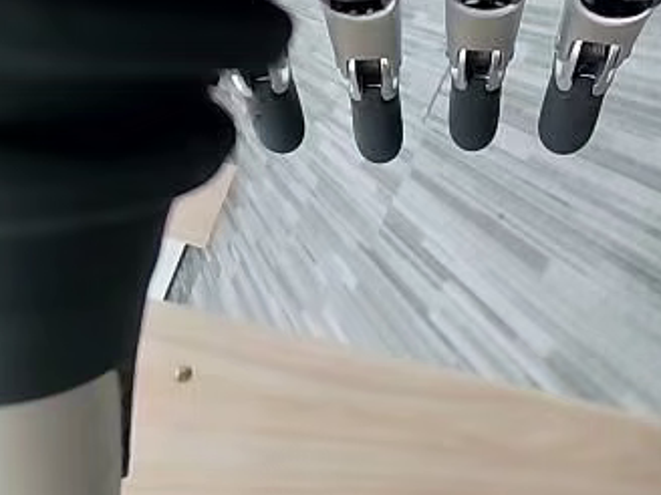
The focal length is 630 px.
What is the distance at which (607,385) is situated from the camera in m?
0.838

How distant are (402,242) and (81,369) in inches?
52.54

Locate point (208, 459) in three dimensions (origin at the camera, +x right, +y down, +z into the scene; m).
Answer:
(-0.075, 0.129, 0.380)

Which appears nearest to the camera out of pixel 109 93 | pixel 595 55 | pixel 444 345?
pixel 109 93

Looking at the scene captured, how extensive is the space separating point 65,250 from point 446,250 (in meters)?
1.203

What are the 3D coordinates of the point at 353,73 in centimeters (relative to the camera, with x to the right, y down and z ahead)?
(0.5, -4.2, 15.8)

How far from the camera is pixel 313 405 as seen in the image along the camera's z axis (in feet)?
1.310

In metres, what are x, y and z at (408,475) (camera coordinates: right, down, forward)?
(0.054, 0.162, 0.439)

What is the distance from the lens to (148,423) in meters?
0.361

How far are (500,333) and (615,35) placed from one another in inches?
37.46

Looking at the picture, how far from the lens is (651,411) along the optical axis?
0.772m

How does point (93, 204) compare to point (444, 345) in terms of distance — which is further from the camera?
point (444, 345)

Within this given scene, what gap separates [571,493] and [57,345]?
536 mm

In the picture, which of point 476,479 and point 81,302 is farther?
point 476,479

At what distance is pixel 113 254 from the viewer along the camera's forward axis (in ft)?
0.204

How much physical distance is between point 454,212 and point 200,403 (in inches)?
37.41

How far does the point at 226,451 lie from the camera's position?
0.383 m

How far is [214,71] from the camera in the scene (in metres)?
0.064

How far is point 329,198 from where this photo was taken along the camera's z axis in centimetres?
176.1

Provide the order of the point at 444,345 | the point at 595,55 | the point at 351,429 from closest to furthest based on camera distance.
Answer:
the point at 595,55
the point at 351,429
the point at 444,345

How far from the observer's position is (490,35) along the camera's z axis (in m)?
0.162

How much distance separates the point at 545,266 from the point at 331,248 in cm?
75.4
